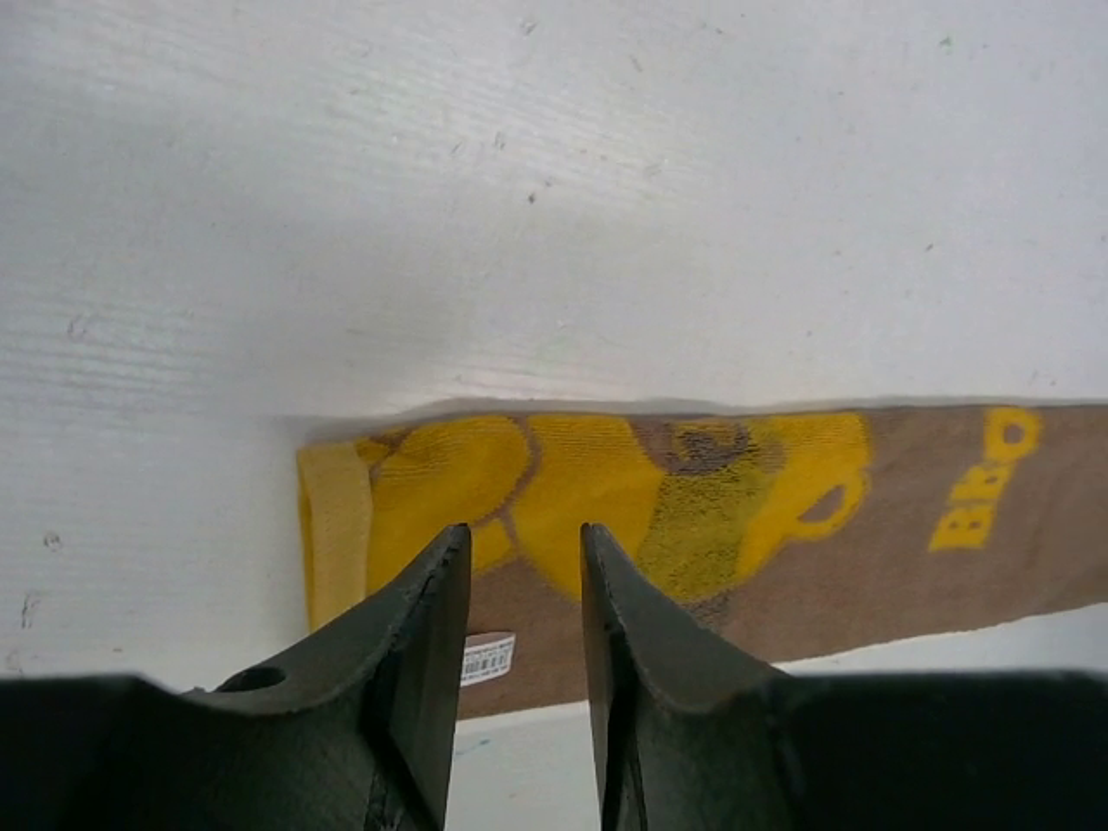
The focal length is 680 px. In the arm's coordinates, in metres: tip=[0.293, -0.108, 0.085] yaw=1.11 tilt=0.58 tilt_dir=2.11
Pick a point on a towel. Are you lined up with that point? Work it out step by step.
Towel: pixel (809, 535)
Spot straight below the gripper: (459, 421)
Error right in the picture ≈ 0.145 m
Error up in the picture ≈ -0.070 m
Picture right, in the arm's axes = (cos(yaw), sin(yaw)) = (cos(1.11), sin(1.11)) = (0.445, 0.896)
Picture up, in the arm's axes = (-sin(yaw), cos(yaw)) = (-0.896, 0.445)
Move = error right × picture right + error up × picture up = 0.145 × (0.445, 0.896) + (-0.070) × (-0.896, 0.445) = (0.127, 0.099) m
Goal = tip + move = (0.293, -0.108) + (0.127, 0.099) = (0.420, -0.009) m
Length of the move = √(0.127² + 0.099²) = 0.161 m
Lined up (within 0.02 m)? 0.161 ≥ 0.02, so no
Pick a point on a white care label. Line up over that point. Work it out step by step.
White care label: pixel (487, 658)
Spot straight below the gripper: (459, 421)
Error right in the picture ≈ 0.003 m
Error up in the picture ≈ -0.085 m
Picture right, in the arm's axes = (cos(yaw), sin(yaw)) = (cos(1.11), sin(1.11)) = (0.445, 0.896)
Picture up, in the arm's axes = (-sin(yaw), cos(yaw)) = (-0.896, 0.445)
Move = error right × picture right + error up × picture up = 0.003 × (0.445, 0.896) + (-0.085) × (-0.896, 0.445) = (0.077, -0.035) m
Goal = tip + move = (0.293, -0.108) + (0.077, -0.035) = (0.370, -0.143) m
Length of the move = √(0.077² + (-0.035)²) = 0.085 m
Already lined up (within 0.02 m)? 0.085 ≥ 0.02, so no
